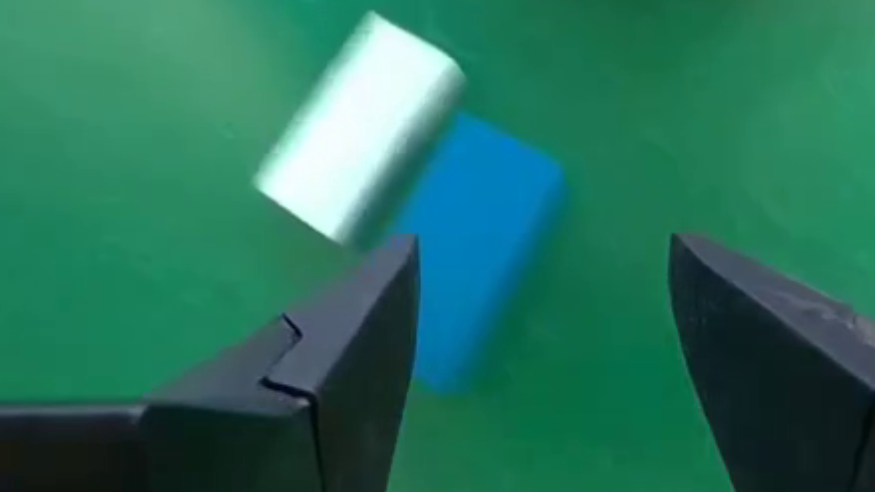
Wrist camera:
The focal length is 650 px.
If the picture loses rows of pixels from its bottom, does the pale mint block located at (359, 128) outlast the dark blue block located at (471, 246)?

Yes

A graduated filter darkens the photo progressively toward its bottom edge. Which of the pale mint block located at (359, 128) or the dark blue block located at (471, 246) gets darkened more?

The dark blue block

